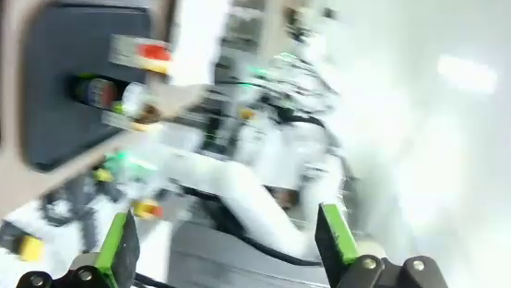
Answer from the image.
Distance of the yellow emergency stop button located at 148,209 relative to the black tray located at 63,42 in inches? 33 inches
